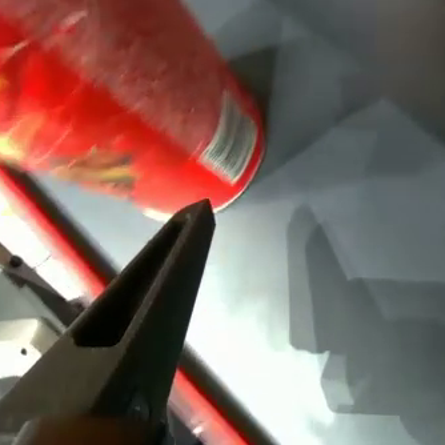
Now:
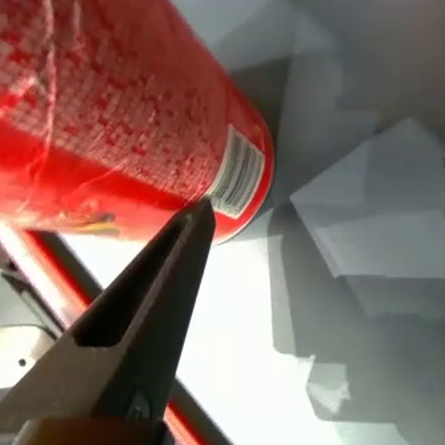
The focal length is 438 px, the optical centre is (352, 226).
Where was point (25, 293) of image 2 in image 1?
[26, 287]
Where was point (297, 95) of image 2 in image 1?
[284, 80]
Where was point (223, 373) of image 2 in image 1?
[220, 330]
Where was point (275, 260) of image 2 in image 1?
[266, 227]
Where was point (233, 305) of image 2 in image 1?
[229, 268]
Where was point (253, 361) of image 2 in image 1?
[248, 318]
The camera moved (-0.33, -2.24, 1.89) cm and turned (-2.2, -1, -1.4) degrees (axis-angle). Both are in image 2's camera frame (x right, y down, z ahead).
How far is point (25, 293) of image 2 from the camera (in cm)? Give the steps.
Same point in image 1: (26, 287)
Lens distortion: small
With the camera's turn undone = (26, 287) rotated by (2.2, 1, 1.4) degrees = (38, 262)
Parallax in y = 262 − 293 = -31 px
Pixels from centre = 262 − 226 = 36 px
Depth = (focal length × move down − pixels from centre × move ahead) ÷ parallax = (438 × (-2.24) − 36 × 1.89) ÷ (-31) = (-981.12 − 68.04) ÷ (-31) = -1049.16 ÷ (-31) = 33.8 cm
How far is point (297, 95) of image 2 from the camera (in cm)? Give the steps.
Same point in image 1: (284, 80)
Lens distortion: small
With the camera's turn undone = (284, 80) rotated by (2.2, 1, 1.4) degrees = (295, 60)
Parallax in y = 60 − 95 = -35 px
Pixels from centre = 60 − 226 = -166 px
Depth = (focal length × move down − pixels from centre × move ahead) ÷ parallax = (438 × (-2.24) − (-166) × 1.89) ÷ (-35) = (-981.12 − (-313.74)) ÷ (-35) = -667.38 ÷ (-35) = 19.1 cm
